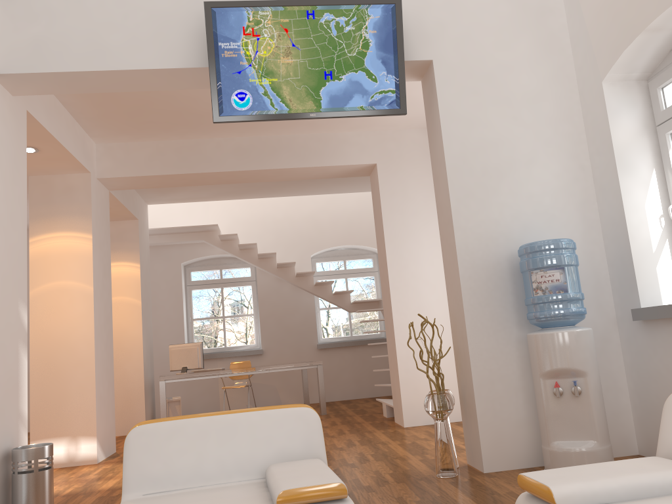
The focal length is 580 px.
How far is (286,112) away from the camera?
413 cm

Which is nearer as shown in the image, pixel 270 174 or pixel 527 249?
pixel 527 249

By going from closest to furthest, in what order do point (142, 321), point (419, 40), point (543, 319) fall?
point (543, 319) < point (419, 40) < point (142, 321)

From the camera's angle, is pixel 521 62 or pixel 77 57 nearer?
pixel 77 57

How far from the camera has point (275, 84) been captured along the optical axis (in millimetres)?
4101

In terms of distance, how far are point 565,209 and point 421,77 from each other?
5.01 ft

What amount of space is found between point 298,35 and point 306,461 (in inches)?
113

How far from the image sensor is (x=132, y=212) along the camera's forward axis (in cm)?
809

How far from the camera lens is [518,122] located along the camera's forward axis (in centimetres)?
438

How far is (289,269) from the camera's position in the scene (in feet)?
32.1

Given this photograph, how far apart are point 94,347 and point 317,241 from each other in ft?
17.2

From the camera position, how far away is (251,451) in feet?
8.78

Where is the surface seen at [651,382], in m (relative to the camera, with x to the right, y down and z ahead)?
(2.09, 0.87, 3.86)

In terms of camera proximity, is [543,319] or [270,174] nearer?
[543,319]

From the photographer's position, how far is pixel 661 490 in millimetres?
1867

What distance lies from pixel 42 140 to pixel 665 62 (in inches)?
200

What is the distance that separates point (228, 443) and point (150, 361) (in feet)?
20.8

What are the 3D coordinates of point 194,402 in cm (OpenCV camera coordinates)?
(-240, 256, 989)

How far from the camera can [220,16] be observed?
4013 mm

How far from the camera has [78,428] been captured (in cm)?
578

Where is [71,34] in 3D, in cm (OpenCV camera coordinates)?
(-188, -155, 414)

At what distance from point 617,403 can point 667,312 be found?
878mm

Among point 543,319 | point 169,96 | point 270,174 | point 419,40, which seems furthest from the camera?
point 270,174
